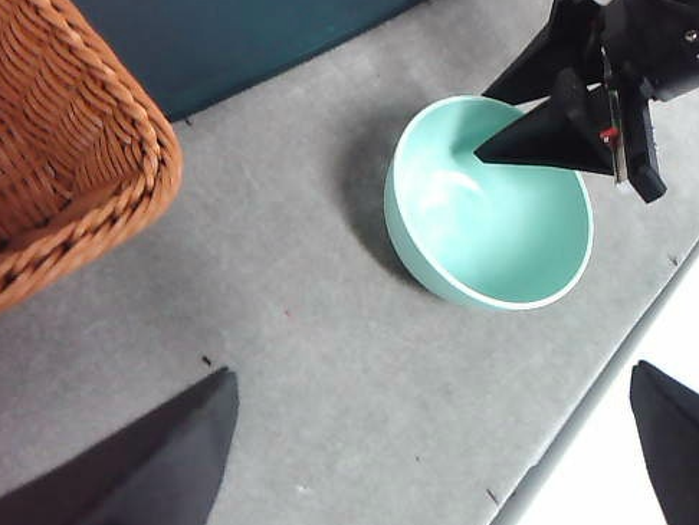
(1) How much approach distance remains between the fingertips and the basket at pixel <39, 138> (millimeters)? Roughly is fine.
Solution: 174 millimetres
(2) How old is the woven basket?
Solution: I can't tell the basket's age from the photo.
(3) In order to align with the basket at pixel <39, 138>, should the arm translate left or right?
Solution: left
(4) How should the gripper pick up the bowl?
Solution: Pinch the rim gently with one finger inside and one outside, then lift it slowly and keep it level.
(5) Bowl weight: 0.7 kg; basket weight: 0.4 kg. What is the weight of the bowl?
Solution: The bowl weighs 0.7 kg.
(6) Determine the vertical component, in the gripper camera image, of the basket at pixel <39, 138>'s offset from the gripper's pointing line. Answer in millimeters. Roughly is fine.
Solution: up: 7 millimetres
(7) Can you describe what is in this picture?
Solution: A black robot gripper reaches into an empty mint-green bowl on a grey surface, with an orange-brown woven basket at the left and the dark fingers of another gripper at the bottom edges.
